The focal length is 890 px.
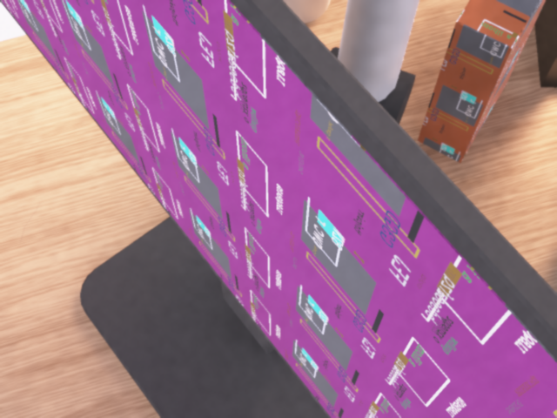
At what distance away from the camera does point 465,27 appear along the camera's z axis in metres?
0.586

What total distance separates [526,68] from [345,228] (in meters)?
0.547

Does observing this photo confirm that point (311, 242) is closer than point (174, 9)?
No

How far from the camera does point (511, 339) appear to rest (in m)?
0.221

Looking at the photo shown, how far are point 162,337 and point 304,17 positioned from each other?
0.308 m

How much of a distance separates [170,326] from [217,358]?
0.044m

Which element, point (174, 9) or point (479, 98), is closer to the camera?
point (174, 9)

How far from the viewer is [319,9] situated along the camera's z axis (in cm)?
77.8

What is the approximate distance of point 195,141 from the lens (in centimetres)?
38.5

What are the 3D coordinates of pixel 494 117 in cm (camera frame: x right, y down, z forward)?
(18.4, -7.8, 75.5)

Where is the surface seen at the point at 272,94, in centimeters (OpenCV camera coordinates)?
(-0.2, -3.4, 26.0)

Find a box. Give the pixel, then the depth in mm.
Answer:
(476, 71), 620 mm

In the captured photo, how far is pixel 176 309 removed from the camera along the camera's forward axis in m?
0.680

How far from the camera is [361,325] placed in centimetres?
33.6

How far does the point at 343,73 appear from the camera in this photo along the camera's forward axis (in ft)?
0.739

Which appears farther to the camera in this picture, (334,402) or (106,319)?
(106,319)

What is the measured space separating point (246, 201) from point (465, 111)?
342 mm

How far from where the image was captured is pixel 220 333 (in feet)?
2.207
